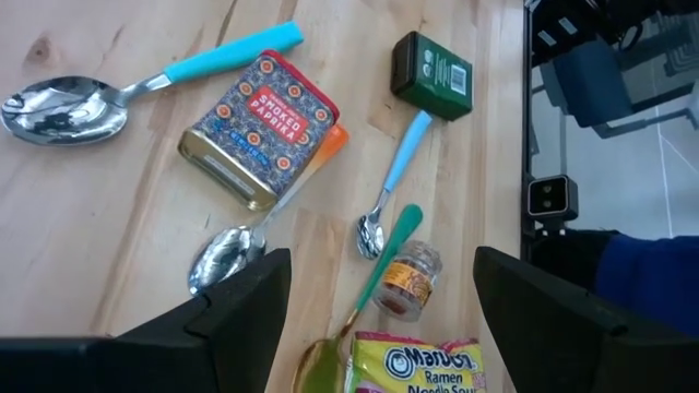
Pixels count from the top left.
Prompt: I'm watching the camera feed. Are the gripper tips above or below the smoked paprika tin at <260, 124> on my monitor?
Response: below

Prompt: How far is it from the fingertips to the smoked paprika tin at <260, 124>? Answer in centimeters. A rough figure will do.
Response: ~14 centimeters

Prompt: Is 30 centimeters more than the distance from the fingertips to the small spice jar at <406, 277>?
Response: yes

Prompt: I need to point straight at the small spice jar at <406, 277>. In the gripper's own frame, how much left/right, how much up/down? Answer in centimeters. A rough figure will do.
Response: right: 3 centimeters, then down: 9 centimeters

